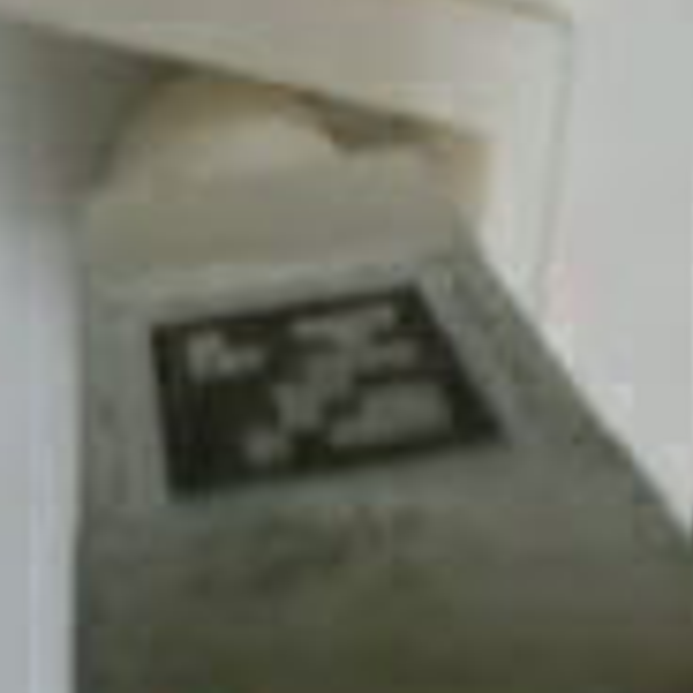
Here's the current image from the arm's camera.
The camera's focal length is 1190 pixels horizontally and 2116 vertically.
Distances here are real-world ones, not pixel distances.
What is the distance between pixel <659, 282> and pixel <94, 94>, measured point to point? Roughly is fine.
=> 6 centimetres.
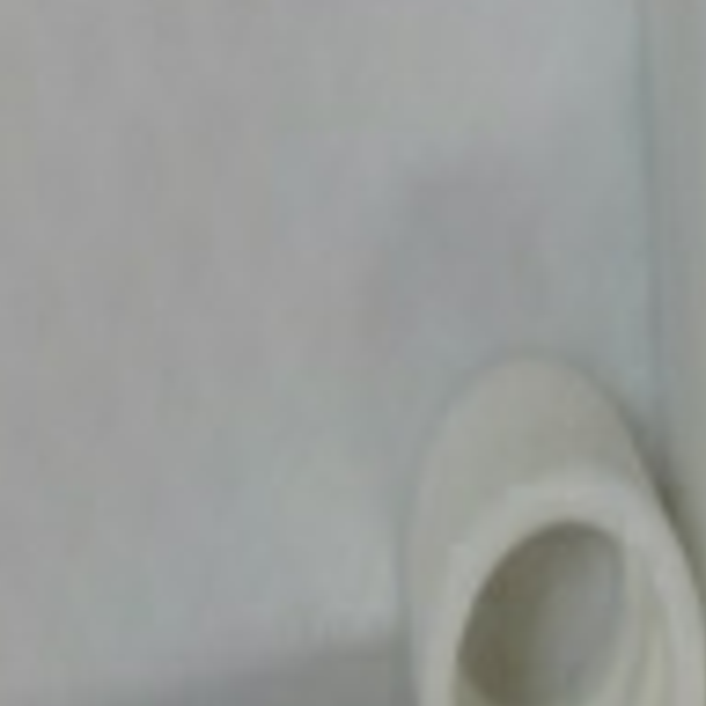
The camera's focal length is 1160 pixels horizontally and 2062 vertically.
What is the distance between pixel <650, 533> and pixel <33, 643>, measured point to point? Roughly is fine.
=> 8 centimetres.
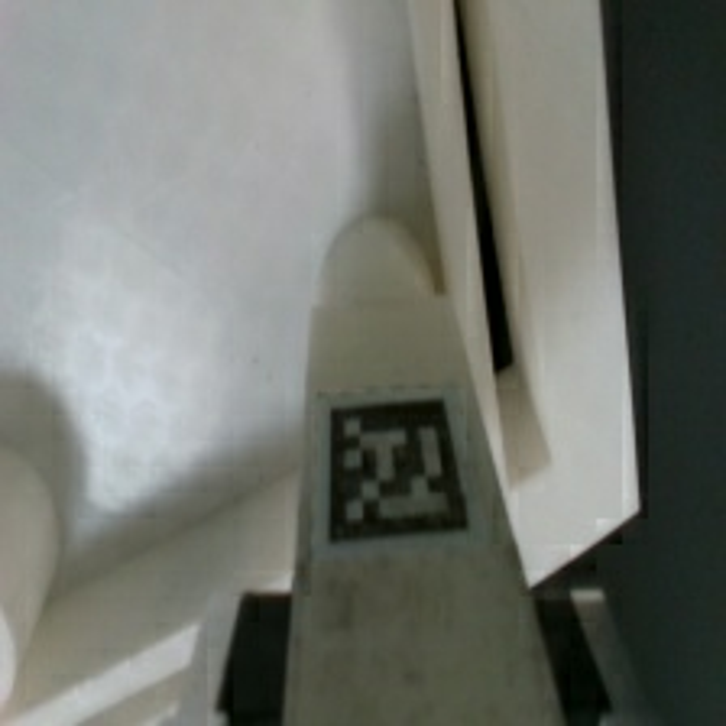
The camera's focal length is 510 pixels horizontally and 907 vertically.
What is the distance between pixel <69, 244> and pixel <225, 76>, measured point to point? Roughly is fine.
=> 5 centimetres.
